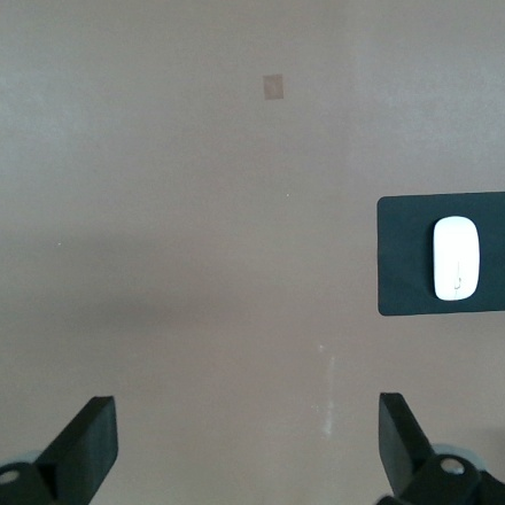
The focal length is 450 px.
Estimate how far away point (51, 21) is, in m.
0.541
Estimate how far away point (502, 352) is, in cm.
61.3
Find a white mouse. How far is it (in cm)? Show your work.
Pixel: (456, 253)
Endpoints: (456, 216), (456, 300)
Size in pixels = 300 - 216 = 84 px
Actual size: about 11.0 cm
Depth = focal length * actual size / size in pixels = 450 * 11.0 / 84 = 58.9 cm
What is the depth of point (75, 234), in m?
0.584
